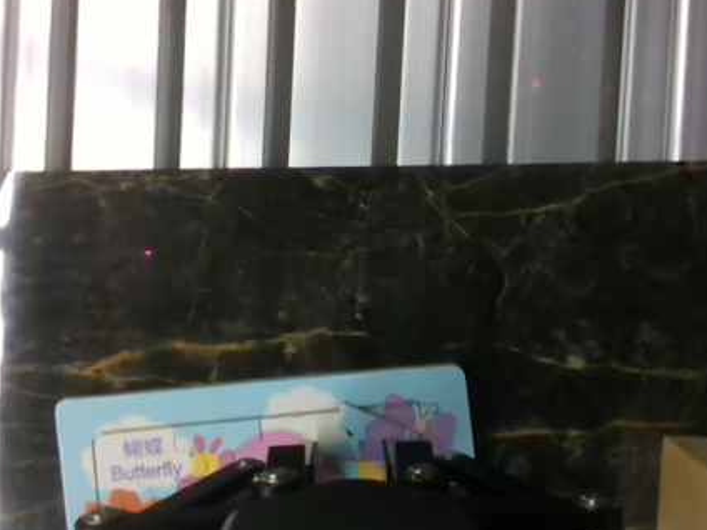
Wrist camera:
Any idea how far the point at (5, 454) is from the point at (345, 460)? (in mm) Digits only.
125

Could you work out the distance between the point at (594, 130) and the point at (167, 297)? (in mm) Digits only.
165

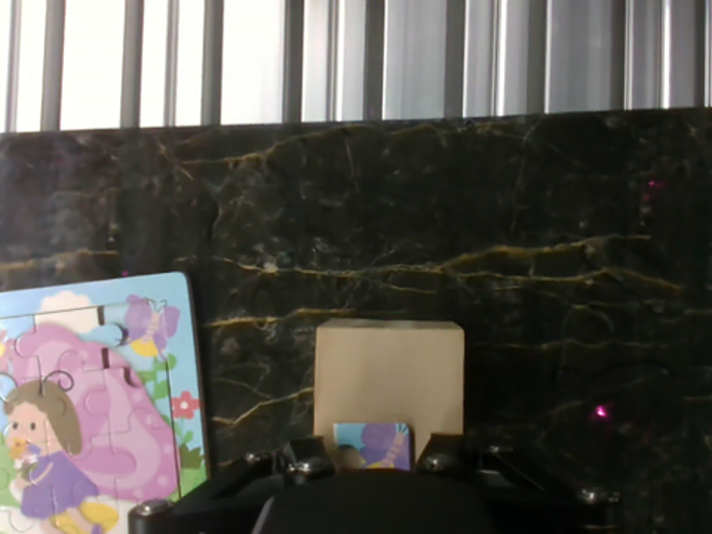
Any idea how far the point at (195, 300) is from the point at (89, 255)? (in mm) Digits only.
55

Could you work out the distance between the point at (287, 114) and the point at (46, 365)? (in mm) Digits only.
165

